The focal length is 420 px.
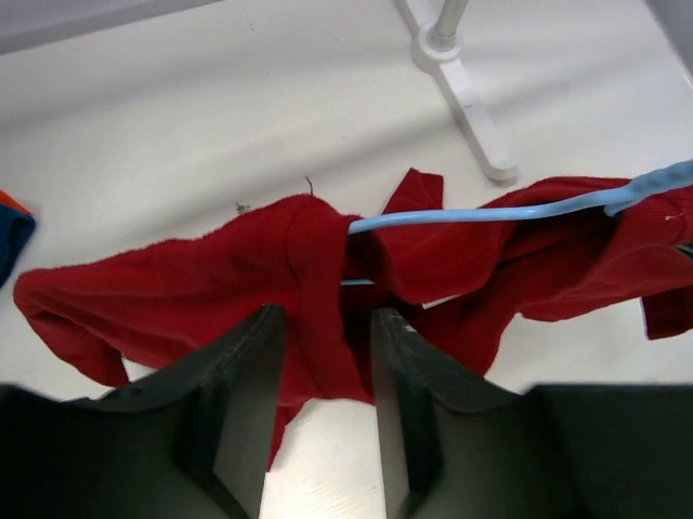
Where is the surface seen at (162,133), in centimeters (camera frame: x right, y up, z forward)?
(-20.0, 14.8, 46.8)

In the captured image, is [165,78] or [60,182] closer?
[60,182]

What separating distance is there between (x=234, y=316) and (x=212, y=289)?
1.3 centimetres

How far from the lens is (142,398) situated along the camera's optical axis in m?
0.067

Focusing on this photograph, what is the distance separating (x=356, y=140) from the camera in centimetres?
49.3

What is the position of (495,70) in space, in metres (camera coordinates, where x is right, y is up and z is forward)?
(0.195, 0.249, 0.534)

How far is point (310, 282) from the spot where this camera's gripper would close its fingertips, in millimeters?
12

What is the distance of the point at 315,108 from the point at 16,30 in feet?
1.139

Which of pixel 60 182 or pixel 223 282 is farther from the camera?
pixel 60 182

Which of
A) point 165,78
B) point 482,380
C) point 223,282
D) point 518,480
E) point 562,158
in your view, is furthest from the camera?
point 562,158

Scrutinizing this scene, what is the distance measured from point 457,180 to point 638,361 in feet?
0.967

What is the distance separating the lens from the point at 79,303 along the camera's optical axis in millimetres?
175

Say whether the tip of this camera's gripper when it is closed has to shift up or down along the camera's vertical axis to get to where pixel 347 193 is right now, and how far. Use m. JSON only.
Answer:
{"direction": "up", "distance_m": 0.100}

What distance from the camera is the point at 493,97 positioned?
0.525m

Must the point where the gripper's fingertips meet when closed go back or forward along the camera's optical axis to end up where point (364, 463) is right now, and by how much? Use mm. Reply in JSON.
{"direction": "forward", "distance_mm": 277}

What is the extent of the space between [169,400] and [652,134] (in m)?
0.671

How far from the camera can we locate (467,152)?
0.507 m

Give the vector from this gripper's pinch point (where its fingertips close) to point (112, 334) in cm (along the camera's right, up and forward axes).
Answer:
(-9.9, -1.4, 4.2)

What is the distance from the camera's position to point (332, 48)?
51.3 cm

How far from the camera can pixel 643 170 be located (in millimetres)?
533

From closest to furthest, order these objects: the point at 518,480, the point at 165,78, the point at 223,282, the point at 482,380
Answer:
the point at 518,480, the point at 482,380, the point at 223,282, the point at 165,78

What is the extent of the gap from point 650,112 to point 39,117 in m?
0.742

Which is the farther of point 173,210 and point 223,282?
point 173,210

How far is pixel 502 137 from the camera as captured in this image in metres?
0.516

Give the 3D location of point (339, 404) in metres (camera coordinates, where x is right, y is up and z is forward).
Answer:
(-0.003, -0.143, 0.435)

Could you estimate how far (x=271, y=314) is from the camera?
130 mm

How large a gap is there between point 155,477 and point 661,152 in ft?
2.211
